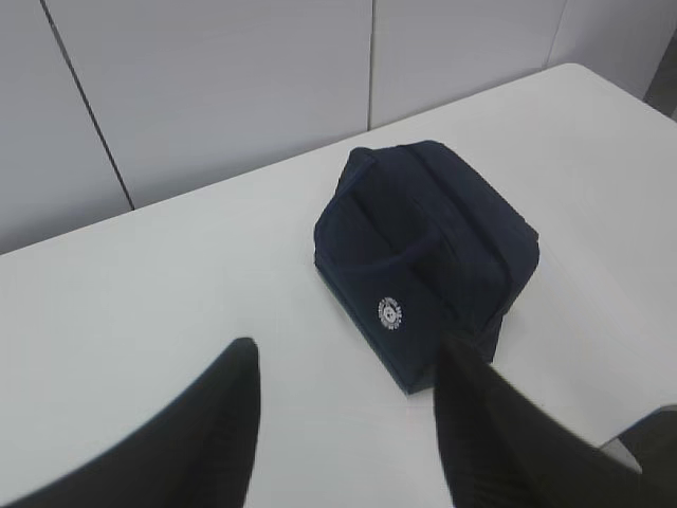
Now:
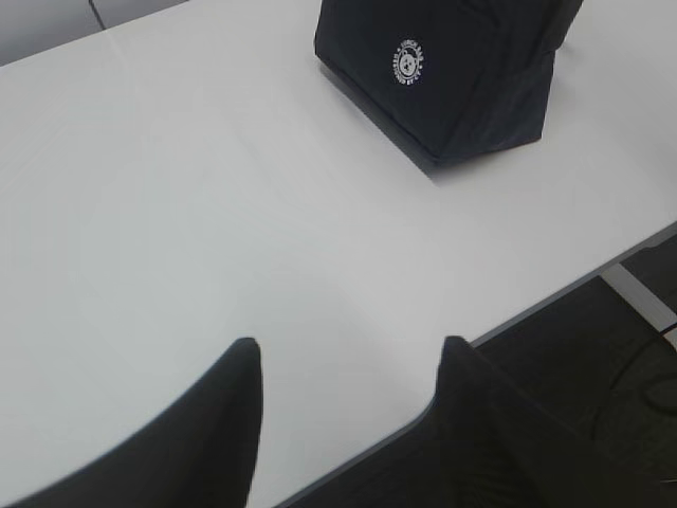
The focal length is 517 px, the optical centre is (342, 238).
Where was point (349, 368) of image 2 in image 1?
out of view
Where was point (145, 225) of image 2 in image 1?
hidden
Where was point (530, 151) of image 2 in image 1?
hidden
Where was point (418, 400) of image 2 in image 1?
out of view
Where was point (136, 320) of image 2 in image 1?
out of view
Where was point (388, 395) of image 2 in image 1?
out of view
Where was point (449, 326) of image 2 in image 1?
out of view
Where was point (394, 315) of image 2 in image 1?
out of view
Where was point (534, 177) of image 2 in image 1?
hidden
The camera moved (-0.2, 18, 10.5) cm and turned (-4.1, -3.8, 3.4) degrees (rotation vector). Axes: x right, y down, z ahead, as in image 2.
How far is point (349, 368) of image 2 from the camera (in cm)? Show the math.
In image 1: out of view, so can't triangulate
Depth by eye: about 34.0 cm
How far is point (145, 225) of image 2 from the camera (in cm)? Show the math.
In image 1: hidden, so can't triangulate
Depth by eye: about 41.4 cm
